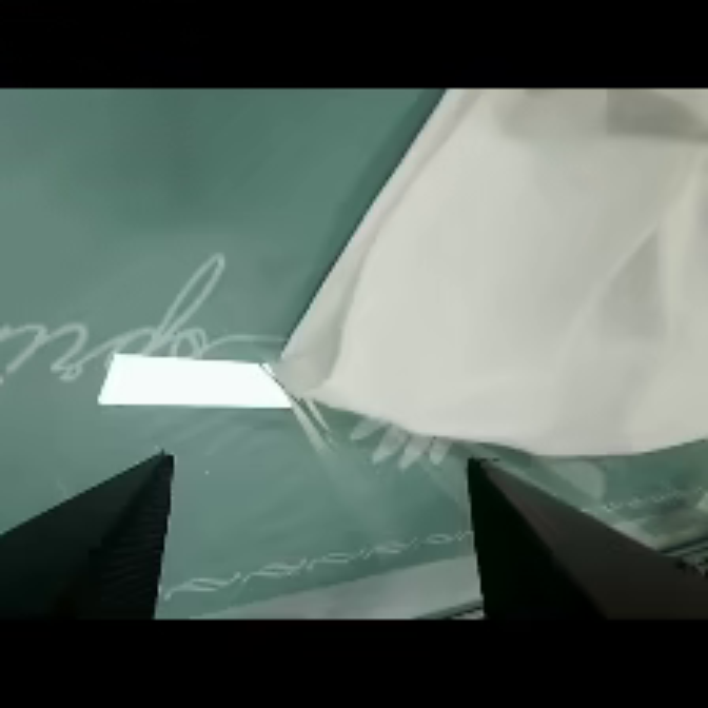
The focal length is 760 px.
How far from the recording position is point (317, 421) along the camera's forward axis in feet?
0.91

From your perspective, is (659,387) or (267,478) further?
(659,387)

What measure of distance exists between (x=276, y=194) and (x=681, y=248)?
23.5 cm

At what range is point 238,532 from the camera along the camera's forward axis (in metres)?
0.29

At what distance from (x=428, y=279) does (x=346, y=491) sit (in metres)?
0.10

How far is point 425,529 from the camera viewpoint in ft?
1.22

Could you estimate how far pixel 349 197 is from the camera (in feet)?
0.75

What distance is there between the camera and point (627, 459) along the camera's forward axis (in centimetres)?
47.3

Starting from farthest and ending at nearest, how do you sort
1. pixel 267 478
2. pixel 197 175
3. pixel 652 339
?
pixel 652 339 → pixel 267 478 → pixel 197 175

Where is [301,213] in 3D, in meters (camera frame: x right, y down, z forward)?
(-0.008, -0.045, 0.221)

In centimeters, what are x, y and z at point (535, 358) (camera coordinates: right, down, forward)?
(9.2, -0.3, 34.1)

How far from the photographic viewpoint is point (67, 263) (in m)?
0.19

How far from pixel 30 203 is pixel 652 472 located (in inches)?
17.80

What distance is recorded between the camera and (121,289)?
202 millimetres

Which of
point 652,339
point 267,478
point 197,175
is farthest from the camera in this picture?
point 652,339

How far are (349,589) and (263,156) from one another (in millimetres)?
231

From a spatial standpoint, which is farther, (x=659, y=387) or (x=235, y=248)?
(x=659, y=387)

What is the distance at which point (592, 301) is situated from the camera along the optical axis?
343 mm

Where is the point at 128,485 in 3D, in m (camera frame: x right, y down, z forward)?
(-0.026, 0.015, 0.098)

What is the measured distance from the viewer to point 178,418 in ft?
0.79

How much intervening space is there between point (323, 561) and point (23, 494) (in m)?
0.15

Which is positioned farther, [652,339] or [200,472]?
[652,339]

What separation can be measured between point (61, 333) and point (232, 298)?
0.163 ft
